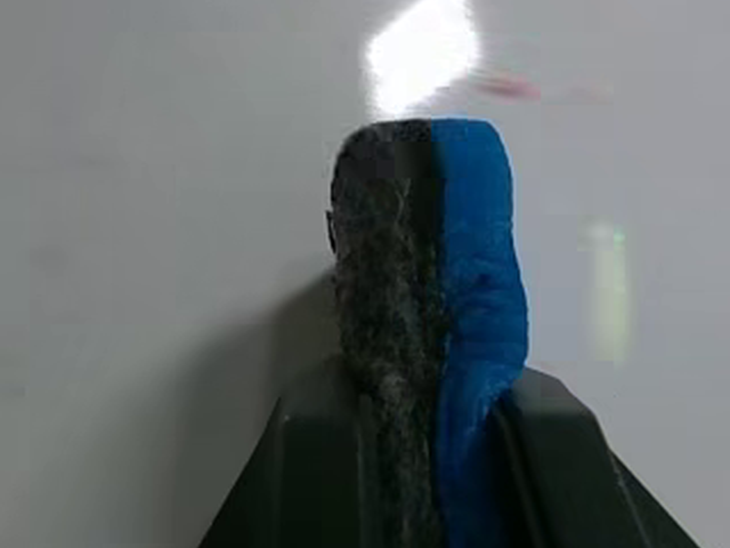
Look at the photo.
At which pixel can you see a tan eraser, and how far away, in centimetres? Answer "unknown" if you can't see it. unknown
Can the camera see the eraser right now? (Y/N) Y
